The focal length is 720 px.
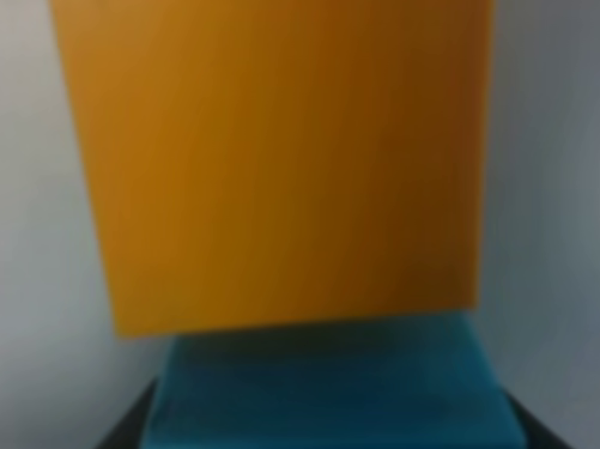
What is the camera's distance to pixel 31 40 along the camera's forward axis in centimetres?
12.7

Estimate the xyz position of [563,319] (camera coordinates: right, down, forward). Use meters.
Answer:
(0.056, 0.020, 0.155)

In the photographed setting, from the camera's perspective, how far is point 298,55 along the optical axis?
0.090 meters

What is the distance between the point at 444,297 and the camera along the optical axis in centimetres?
10.4

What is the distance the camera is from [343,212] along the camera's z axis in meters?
0.098

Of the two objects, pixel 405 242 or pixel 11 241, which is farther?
pixel 11 241

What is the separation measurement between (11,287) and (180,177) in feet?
0.213

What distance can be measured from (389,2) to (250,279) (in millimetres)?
41

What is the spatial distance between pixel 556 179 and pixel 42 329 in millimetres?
106

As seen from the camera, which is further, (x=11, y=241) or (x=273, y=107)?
(x=11, y=241)

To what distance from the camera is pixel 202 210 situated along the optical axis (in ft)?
0.318

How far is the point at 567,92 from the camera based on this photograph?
0.446ft

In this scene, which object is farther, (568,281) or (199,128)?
(568,281)

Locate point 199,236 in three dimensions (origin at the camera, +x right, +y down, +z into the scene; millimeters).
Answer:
(-14, 2, 98)

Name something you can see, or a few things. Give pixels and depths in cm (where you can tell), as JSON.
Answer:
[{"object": "loose orange cube", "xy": [277, 137], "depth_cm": 9.4}, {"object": "loose cyan-blue cube", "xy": [329, 424]}]

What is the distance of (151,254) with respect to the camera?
0.099 metres

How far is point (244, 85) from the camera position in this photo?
0.091 meters
